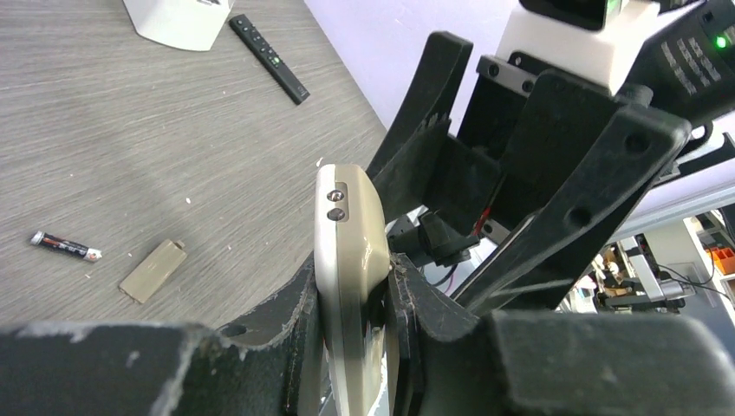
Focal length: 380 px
**Question:** Please say if the dark battery seen at (x=44, y=240) is on the left or right of the tool.
**Answer:** Left

**Question:** How far ahead of the fingertips, along the gripper's axis, is the dark battery seen at (x=44, y=240)?
**Answer:** 70 millimetres

